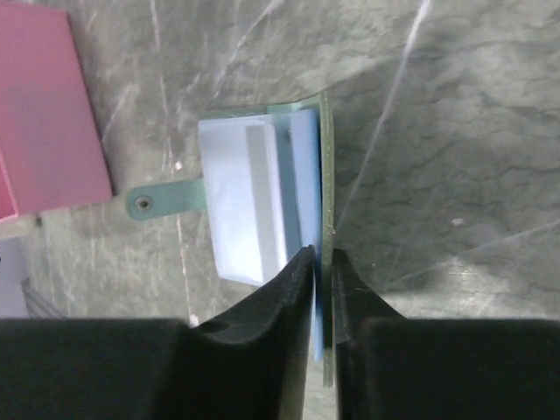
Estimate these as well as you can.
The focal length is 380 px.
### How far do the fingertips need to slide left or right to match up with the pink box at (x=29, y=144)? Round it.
0.24 m left, approximately.

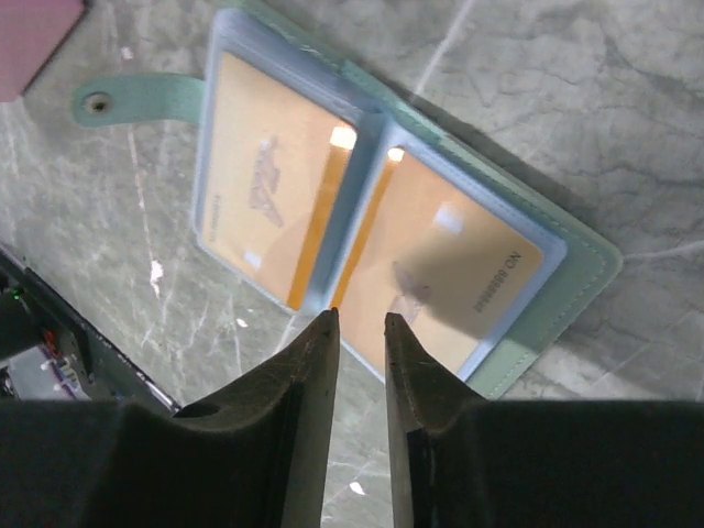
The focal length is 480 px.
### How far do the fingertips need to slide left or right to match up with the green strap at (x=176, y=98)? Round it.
0.08 m left, approximately.

